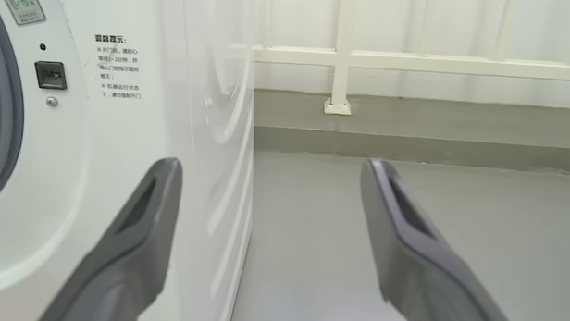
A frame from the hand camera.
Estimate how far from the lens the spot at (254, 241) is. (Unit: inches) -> 33.8 in
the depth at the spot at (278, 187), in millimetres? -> 999 mm
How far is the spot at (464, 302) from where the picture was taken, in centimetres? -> 7.0 cm
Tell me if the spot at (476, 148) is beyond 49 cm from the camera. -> yes
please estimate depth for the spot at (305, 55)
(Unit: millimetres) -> 1087 mm
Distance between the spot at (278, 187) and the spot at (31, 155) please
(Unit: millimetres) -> 670 mm
